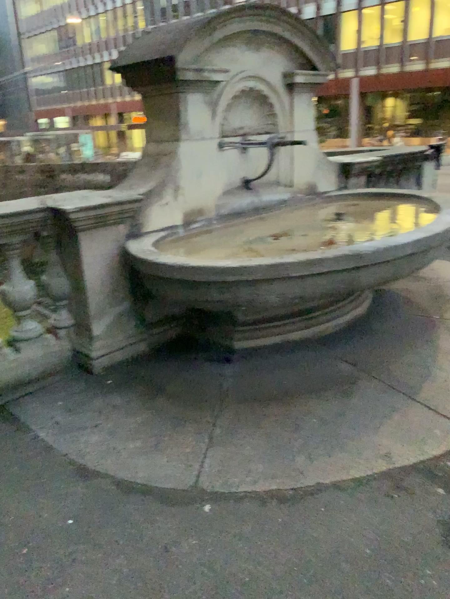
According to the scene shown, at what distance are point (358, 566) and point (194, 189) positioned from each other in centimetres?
254

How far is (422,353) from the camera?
3230 mm

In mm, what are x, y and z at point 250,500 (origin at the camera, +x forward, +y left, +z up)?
(2035, -109, -849)

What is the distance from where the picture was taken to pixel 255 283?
8.46 ft

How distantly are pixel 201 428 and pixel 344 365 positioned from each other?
3.47 feet

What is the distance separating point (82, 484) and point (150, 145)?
2.32 meters

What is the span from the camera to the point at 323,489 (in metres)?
2.08

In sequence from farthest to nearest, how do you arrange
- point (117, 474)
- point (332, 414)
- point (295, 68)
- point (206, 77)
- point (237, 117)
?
point (295, 68), point (237, 117), point (206, 77), point (332, 414), point (117, 474)

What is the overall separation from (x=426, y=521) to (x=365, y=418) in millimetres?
692

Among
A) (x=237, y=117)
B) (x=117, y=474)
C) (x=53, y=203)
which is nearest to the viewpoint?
(x=117, y=474)

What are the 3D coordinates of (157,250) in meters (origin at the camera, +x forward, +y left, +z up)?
(3.31, 0.44, 0.28)

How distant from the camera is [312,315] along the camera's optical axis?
3.51 metres

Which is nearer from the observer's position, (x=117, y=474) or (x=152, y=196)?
(x=117, y=474)

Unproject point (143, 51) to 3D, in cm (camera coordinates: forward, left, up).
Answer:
(331, 54, 160)

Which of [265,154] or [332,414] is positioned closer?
[332,414]

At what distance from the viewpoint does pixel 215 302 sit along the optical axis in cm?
273

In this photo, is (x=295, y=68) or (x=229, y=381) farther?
(x=295, y=68)

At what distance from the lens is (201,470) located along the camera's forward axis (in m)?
2.22

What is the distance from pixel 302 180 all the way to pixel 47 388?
273 cm

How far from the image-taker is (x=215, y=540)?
185 cm

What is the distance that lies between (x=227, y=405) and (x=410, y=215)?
8.64 ft

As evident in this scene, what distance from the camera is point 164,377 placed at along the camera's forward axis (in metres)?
3.08

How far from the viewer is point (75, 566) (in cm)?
176
